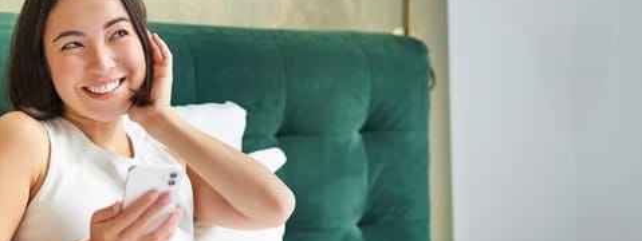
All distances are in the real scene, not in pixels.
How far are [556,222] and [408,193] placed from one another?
714 mm

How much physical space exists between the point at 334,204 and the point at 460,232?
847 millimetres

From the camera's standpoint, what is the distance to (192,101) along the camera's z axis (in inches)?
82.6

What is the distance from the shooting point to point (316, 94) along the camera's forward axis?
91.5 inches

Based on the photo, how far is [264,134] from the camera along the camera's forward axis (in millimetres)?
2237

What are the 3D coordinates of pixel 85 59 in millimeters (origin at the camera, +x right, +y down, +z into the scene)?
(-348, -90, 1540)

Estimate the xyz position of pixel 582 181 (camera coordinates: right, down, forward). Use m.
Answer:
(0.74, 0.17, 3.04)

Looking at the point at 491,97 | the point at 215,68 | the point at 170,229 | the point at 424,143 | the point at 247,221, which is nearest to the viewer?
the point at 170,229

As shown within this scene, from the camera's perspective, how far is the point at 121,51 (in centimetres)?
158

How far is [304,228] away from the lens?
232cm

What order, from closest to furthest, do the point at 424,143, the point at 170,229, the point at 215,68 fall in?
the point at 170,229, the point at 215,68, the point at 424,143

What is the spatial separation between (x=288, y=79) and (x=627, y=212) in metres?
1.20

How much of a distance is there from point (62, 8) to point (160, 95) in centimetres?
21

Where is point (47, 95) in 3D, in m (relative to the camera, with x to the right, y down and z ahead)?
(-0.42, -0.04, 1.59)

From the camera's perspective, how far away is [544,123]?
306 centimetres

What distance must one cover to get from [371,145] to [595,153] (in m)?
0.83

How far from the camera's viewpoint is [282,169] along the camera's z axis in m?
2.27

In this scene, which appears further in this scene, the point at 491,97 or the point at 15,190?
the point at 491,97

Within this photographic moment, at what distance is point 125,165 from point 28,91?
7.3 inches

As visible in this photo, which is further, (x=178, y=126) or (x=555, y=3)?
(x=555, y=3)

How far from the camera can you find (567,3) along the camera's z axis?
300 centimetres

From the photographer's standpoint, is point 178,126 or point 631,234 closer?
point 178,126

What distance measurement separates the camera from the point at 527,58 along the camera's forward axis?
3.05 meters
